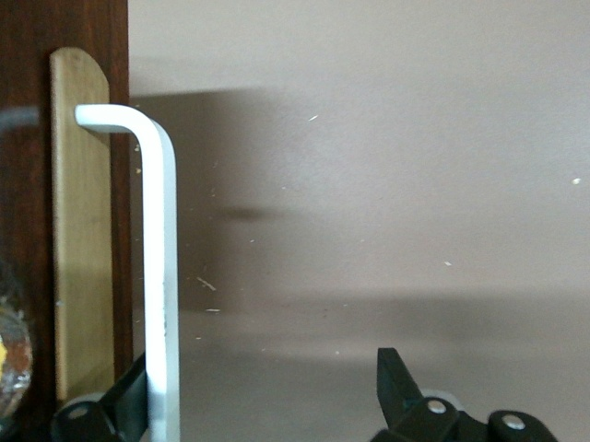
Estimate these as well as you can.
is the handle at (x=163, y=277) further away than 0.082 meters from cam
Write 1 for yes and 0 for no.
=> 1
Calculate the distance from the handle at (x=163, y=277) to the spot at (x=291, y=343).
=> ~0.172 meters.
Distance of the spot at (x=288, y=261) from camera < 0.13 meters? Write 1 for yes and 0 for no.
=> 0
